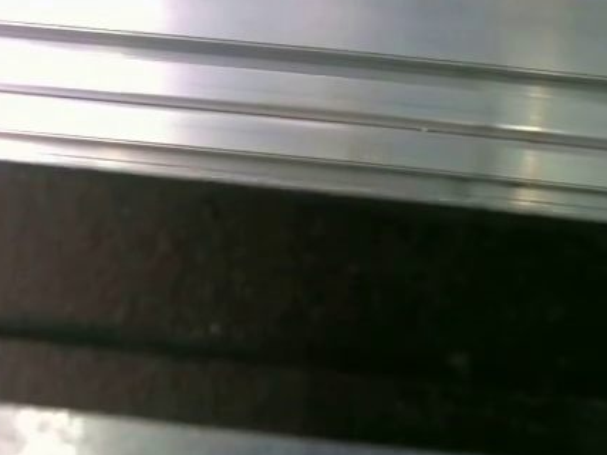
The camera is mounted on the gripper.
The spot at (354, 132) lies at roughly 21.0 centimetres from the camera.
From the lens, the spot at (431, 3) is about 21.0 centimetres away.
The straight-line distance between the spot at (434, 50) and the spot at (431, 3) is 1.7 centimetres.
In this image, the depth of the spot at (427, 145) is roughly 20.9 centimetres.
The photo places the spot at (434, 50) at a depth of 21.0 centimetres.
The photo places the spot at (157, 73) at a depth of 21.1 centimetres.
